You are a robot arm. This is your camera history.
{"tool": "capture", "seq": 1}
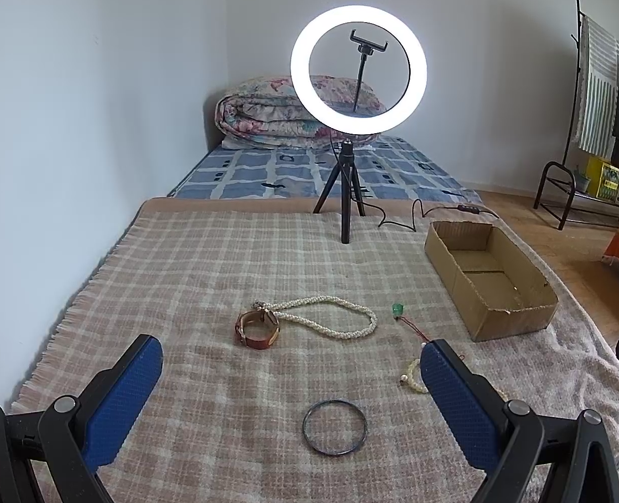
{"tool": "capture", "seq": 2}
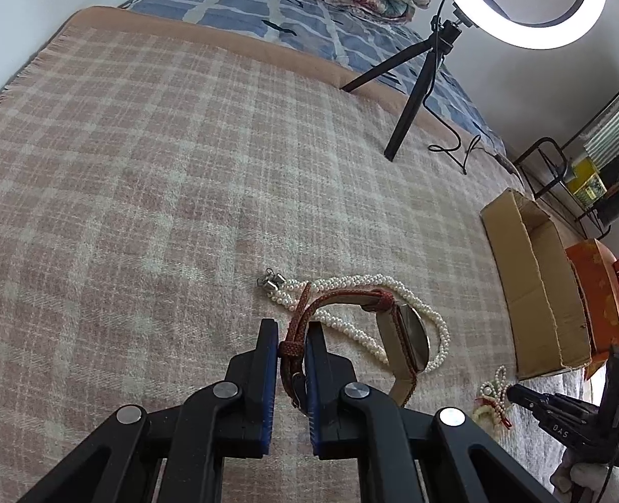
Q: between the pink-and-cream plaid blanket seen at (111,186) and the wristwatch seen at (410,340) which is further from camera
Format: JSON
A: {"answer": "pink-and-cream plaid blanket"}
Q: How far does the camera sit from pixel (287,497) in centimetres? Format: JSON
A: {"answer_cm": 15.1}
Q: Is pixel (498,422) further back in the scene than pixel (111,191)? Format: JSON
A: {"answer": true}
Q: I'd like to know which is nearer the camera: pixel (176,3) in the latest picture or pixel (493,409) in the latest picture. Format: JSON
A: {"answer": "pixel (493,409) in the latest picture"}
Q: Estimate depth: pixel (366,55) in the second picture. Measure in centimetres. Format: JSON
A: {"answer_cm": 63.0}
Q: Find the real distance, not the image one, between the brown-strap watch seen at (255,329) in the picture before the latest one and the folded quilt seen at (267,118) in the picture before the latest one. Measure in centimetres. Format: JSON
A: {"answer_cm": 107.4}
